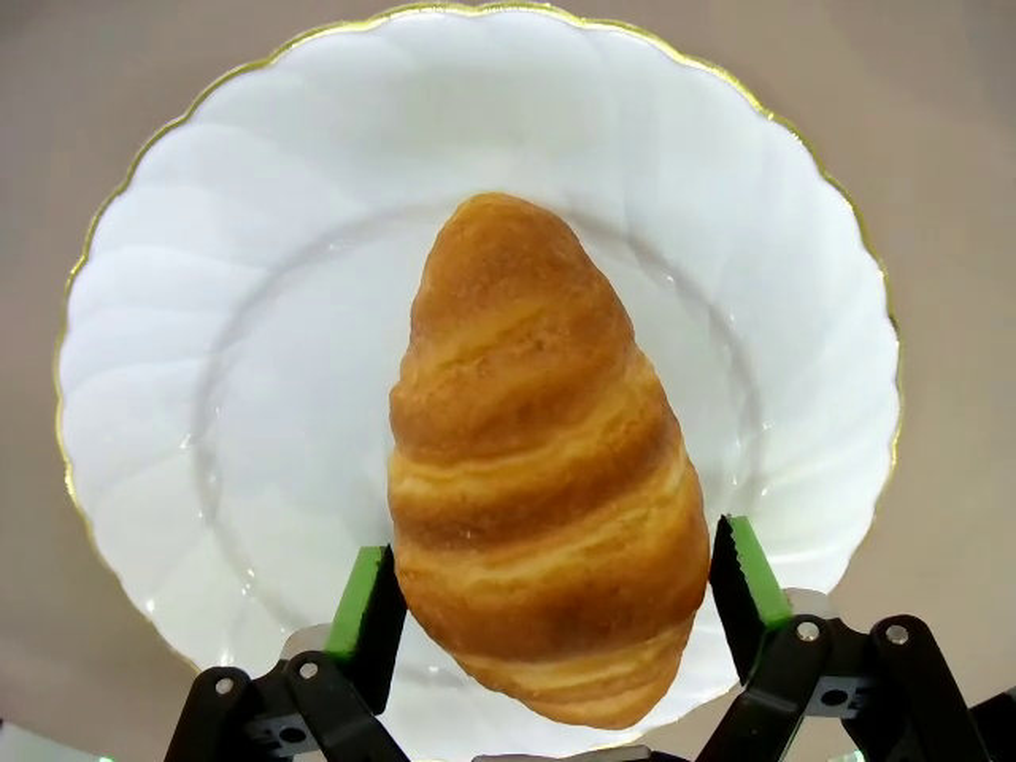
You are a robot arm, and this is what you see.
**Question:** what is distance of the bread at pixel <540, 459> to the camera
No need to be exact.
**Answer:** 99mm

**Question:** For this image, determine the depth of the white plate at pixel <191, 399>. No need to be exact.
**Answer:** 121mm

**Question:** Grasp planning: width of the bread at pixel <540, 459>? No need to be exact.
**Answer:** 61mm

